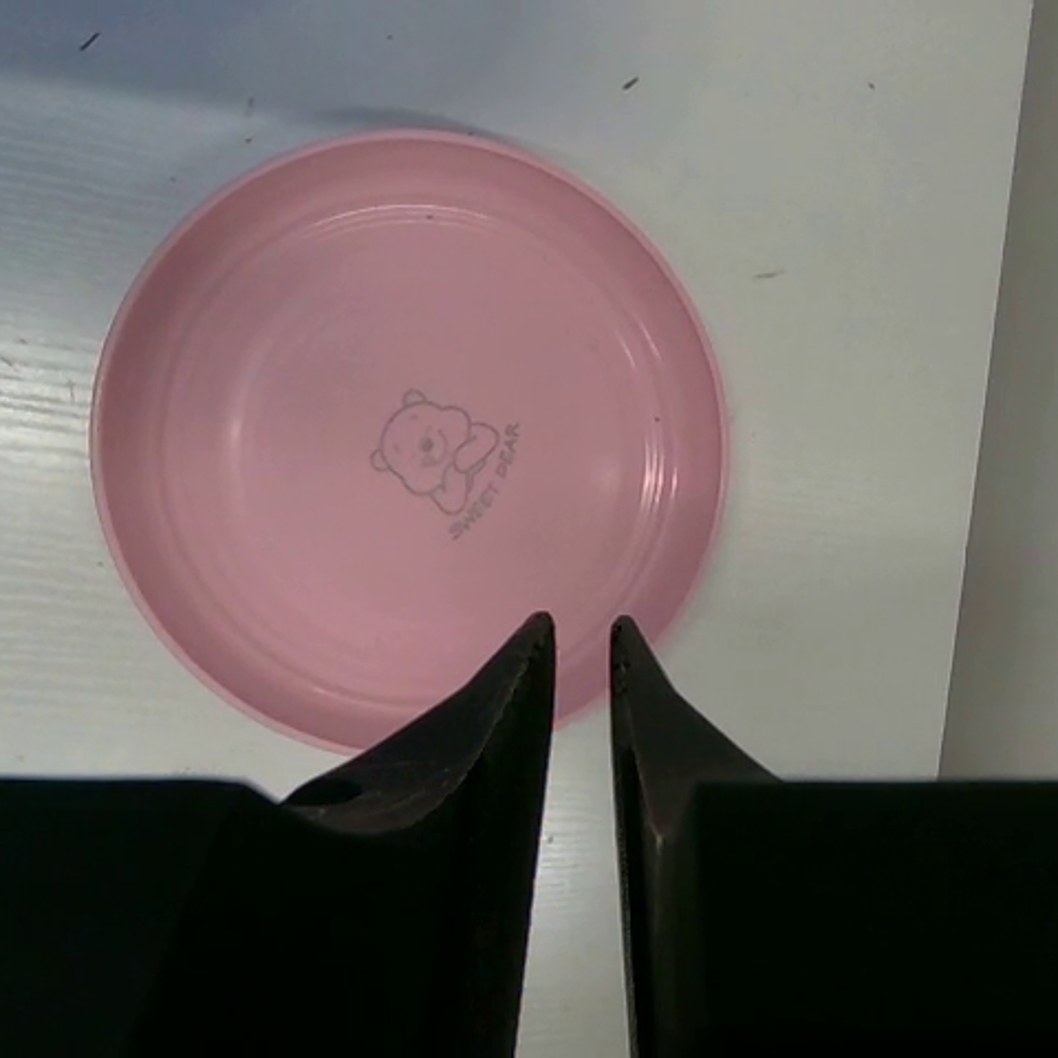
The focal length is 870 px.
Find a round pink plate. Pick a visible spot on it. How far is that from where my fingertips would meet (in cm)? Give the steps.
Where the fingertips would meet: at (580, 634), depth ≈ 14.9 cm
Round pink plate: at (331, 375), depth ≈ 28.3 cm
Ahead = object depth − fingertip depth = 28.3 − 14.9 = 13.4 cm
Right of the fingertips ≈ -8.7 cm
Down from the fingertips ≈ -6.7 cm
Distance = √(ahead² + right² + down²) = √(13.4² + (-8.7)² + (-6.7)²) = 17.3 cm
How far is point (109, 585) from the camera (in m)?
0.268
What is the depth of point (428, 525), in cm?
29.5
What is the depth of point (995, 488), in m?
0.399
